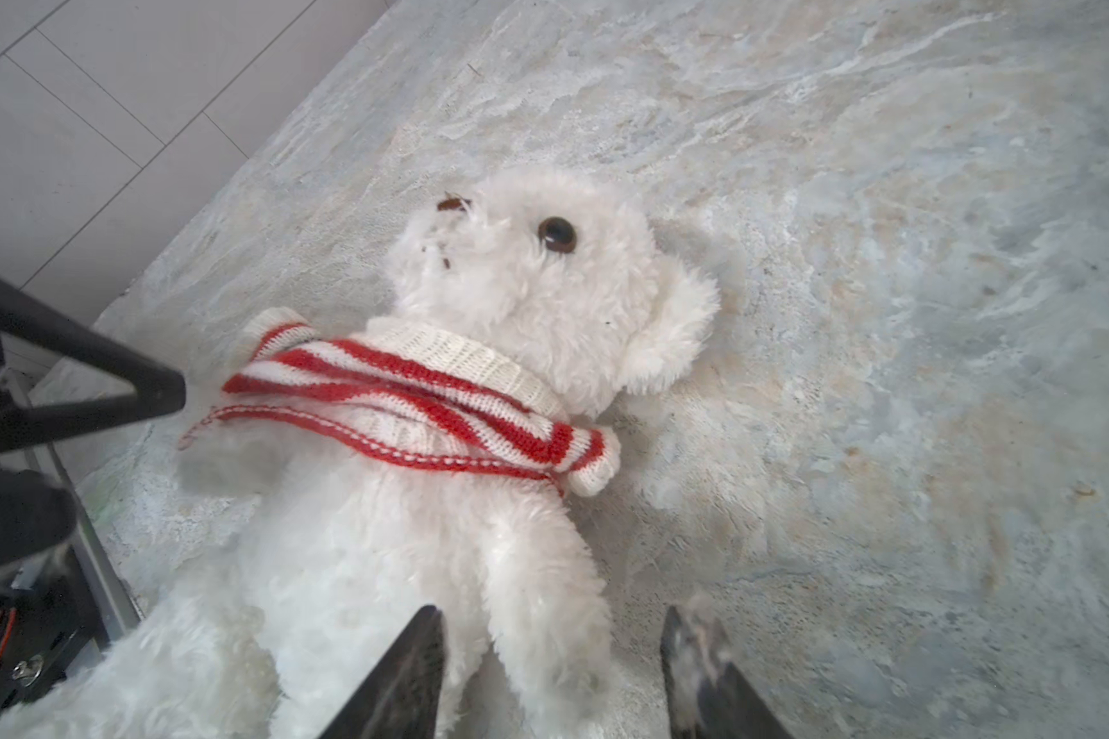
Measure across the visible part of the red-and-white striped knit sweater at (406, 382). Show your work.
Actual span ≈ 4.8 cm
Edge pixels: (397, 465), (414, 324)
Apparent span = √((414 − 397)² + (465 − 324)²) = 142 px
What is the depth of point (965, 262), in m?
0.200
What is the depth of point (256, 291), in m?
0.393
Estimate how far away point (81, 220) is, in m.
0.493
